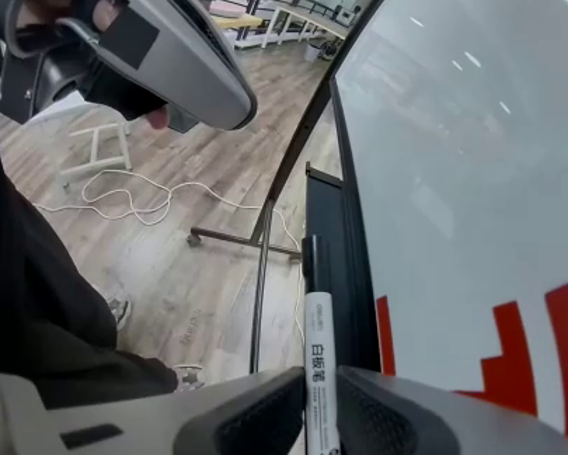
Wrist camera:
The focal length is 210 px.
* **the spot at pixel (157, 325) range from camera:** 747 millimetres.
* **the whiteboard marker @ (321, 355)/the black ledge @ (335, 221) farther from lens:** The black ledge.
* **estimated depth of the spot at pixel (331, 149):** 1883 millimetres.
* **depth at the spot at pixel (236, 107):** 104 millimetres.
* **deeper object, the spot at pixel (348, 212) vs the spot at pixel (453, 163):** The spot at pixel (348, 212).
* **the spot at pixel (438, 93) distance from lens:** 117 millimetres.
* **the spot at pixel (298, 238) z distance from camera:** 1227 millimetres.
